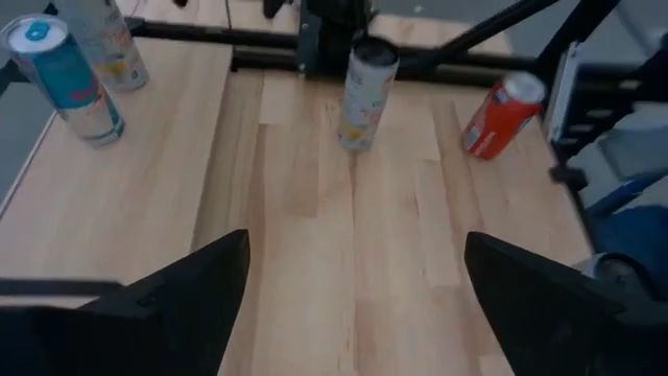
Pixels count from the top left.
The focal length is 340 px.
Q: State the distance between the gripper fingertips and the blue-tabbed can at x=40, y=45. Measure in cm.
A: ~36.7 centimetres
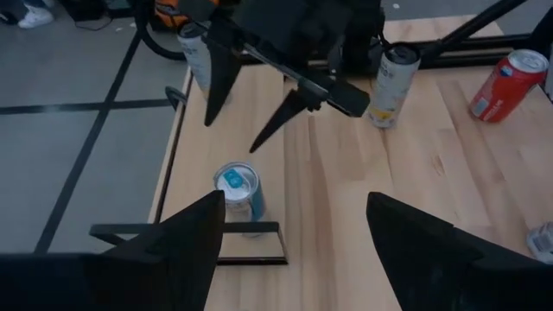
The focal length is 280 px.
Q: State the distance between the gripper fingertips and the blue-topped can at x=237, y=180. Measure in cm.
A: ~20.7 centimetres
